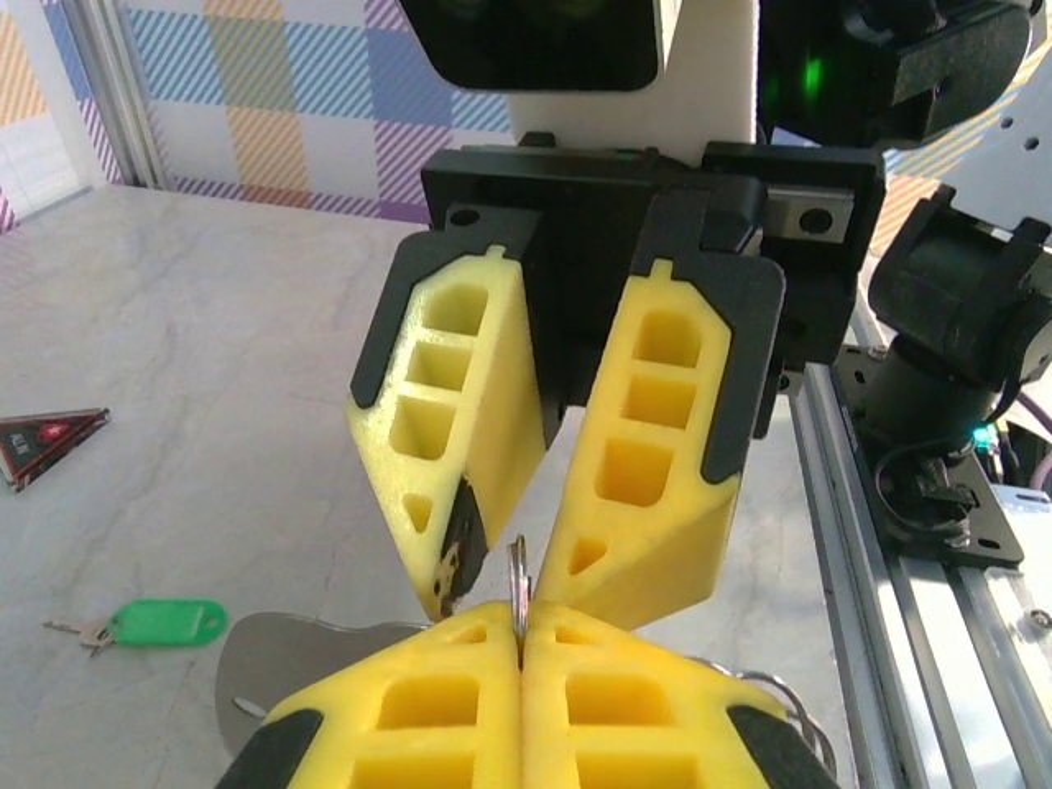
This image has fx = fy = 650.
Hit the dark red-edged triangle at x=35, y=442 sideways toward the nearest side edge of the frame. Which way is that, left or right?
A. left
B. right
A.
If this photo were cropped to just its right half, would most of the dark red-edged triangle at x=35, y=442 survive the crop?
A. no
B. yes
A.
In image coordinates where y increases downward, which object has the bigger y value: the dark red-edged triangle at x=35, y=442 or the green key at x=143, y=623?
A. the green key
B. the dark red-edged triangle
A.
